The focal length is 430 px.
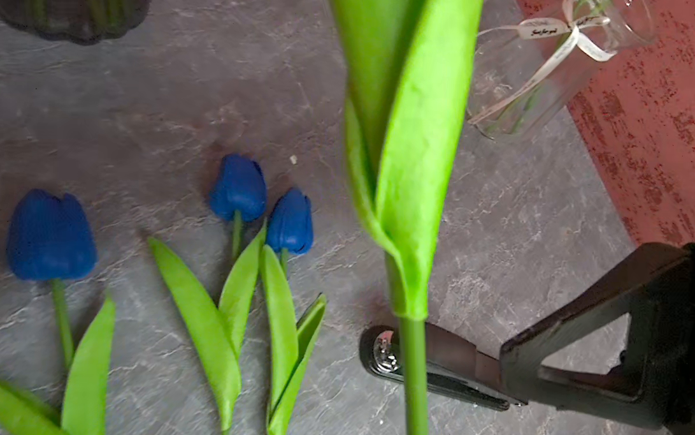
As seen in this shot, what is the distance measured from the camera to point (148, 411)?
0.260 meters

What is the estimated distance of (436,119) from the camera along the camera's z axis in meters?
0.062

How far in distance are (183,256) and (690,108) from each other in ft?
2.059

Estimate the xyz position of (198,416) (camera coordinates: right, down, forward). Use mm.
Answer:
(-85, 111, 269)

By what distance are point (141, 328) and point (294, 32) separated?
26.1cm

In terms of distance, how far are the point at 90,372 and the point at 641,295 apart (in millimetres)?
261

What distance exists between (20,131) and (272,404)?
8.18 inches

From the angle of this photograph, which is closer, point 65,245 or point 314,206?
point 65,245

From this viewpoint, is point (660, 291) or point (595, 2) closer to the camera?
point (660, 291)

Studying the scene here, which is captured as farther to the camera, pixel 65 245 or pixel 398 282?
pixel 65 245

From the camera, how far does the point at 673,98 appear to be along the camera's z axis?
529 mm

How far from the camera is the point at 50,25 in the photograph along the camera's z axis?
291 mm

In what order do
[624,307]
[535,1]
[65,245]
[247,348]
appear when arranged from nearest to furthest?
1. [624,307]
2. [65,245]
3. [247,348]
4. [535,1]

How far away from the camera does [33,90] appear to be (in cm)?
29.4

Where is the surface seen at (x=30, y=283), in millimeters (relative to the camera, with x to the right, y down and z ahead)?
(-165, 34, 259)

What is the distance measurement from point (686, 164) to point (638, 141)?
71 millimetres

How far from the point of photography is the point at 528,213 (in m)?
0.475

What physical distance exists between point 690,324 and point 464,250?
0.273 m

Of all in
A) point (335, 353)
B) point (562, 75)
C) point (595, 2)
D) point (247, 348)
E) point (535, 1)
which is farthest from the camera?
point (535, 1)

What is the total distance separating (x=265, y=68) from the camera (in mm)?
375

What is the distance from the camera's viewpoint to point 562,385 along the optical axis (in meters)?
0.136

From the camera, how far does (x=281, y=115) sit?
1.204 ft

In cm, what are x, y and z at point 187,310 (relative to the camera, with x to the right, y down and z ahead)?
(-9.2, 5.2, 27.3)
